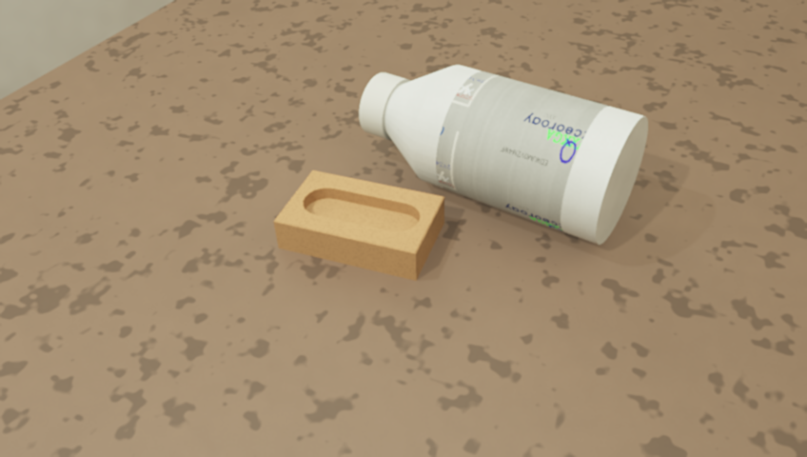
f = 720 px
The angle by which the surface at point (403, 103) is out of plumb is 38°.
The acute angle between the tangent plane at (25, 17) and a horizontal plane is 90°.
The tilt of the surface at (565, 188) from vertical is 17°.
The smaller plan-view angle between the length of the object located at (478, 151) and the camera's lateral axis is 33°.
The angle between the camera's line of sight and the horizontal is 41°.
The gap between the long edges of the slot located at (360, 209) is 1.9 cm.
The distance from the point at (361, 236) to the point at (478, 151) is 6.0 cm.
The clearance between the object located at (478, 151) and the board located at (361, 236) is 0.7 cm.
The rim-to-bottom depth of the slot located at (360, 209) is 0.6 cm.
